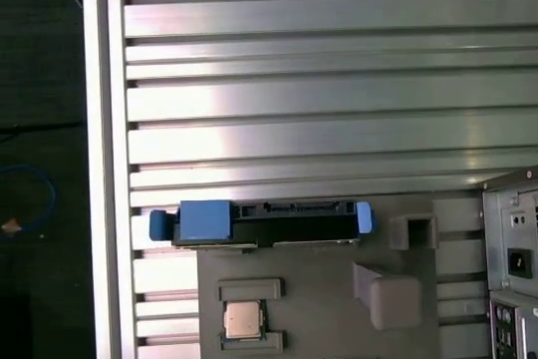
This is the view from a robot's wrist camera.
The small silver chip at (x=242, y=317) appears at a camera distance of 346 millimeters.
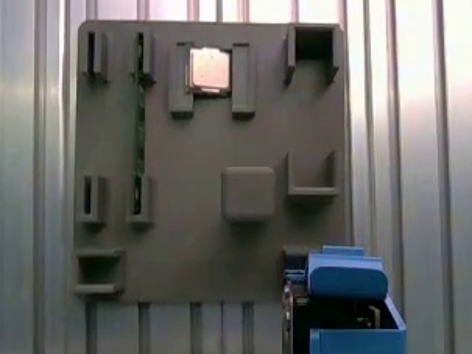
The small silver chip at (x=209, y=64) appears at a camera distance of 468 millimeters.
